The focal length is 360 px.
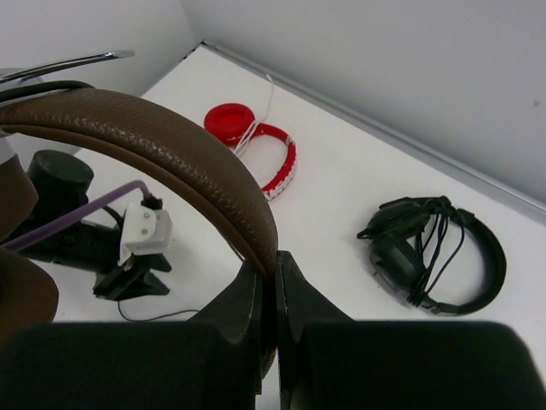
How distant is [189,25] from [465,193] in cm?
75.2

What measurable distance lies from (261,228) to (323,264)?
456 mm

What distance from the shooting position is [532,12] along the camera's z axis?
0.400 m

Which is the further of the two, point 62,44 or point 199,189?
point 62,44

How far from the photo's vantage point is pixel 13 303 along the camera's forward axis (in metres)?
0.158

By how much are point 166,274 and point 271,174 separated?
9.65 inches

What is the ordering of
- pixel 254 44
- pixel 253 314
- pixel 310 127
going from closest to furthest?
pixel 253 314, pixel 310 127, pixel 254 44

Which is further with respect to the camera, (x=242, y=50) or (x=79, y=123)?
(x=242, y=50)

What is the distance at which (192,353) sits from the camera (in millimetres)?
32

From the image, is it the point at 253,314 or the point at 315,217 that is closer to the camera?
the point at 253,314

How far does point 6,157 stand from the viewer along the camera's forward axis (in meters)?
0.128

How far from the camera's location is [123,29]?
79.0cm

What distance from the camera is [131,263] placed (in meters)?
0.405

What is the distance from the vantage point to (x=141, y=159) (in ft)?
0.316

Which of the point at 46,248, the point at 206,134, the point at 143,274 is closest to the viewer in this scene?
the point at 206,134

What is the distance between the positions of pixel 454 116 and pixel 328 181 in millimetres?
229

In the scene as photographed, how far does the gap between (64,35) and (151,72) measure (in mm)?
223

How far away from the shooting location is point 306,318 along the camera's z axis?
7.8 cm

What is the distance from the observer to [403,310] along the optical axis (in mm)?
505

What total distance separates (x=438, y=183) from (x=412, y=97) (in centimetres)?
15.2

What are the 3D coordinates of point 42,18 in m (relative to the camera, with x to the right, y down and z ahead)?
(-0.433, -0.351, 0.665)

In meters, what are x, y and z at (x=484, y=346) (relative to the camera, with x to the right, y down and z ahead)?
(0.019, 0.013, 0.032)

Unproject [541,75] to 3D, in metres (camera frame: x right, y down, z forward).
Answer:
(0.340, -0.165, 0.443)
